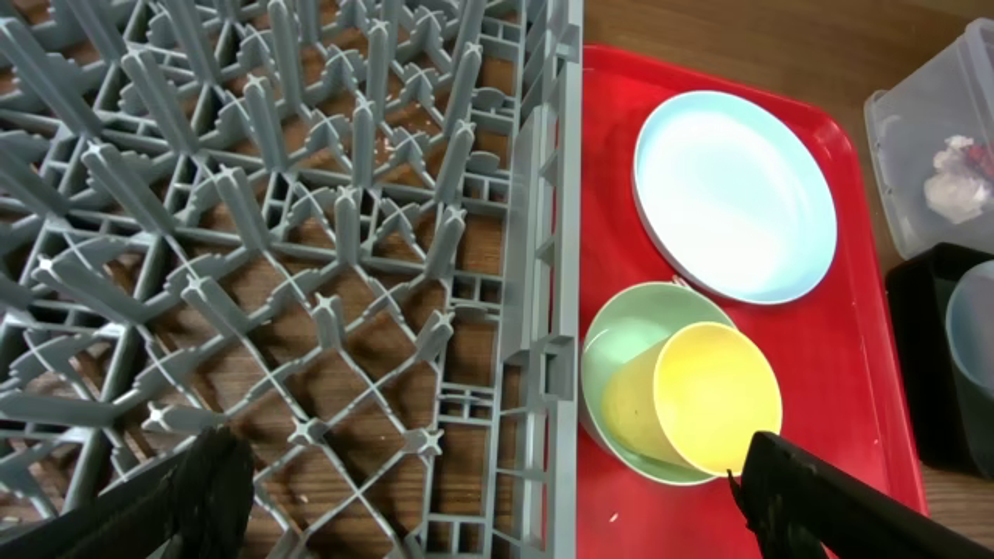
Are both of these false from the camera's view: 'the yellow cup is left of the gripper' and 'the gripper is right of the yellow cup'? yes
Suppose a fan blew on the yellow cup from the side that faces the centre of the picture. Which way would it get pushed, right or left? right
